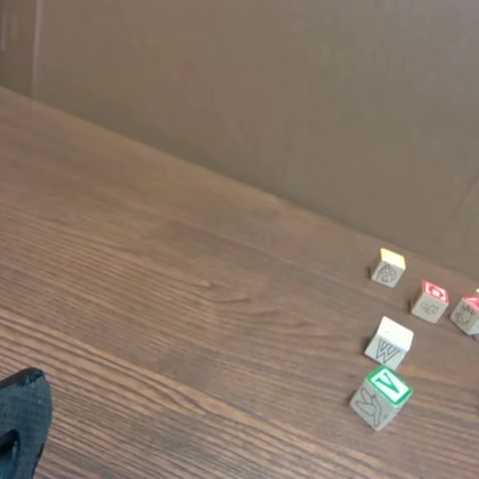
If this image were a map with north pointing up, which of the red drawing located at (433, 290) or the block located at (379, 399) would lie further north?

the red drawing

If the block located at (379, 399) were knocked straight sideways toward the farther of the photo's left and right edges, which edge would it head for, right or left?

left

